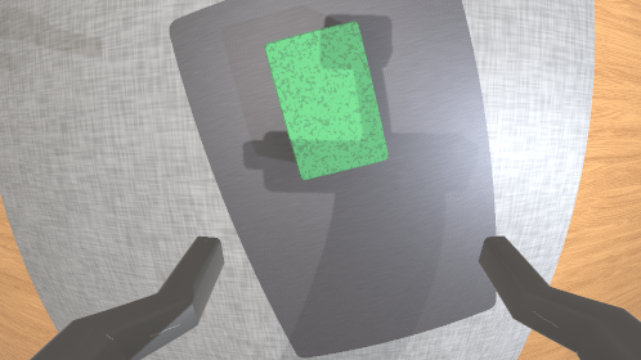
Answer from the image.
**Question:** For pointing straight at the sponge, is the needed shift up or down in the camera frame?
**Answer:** Up, in the image.

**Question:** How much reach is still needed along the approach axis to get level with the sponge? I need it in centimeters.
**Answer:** Approx. 15.4 centimeters.

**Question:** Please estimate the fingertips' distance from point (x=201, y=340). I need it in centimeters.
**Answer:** It's 37.5 centimeters.

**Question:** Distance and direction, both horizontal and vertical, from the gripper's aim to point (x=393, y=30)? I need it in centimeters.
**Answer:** Just 4.7 centimeters to the right and 7.7 centimeters up.

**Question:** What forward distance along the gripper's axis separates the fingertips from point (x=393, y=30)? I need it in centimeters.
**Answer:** 19.7 centimeters more.

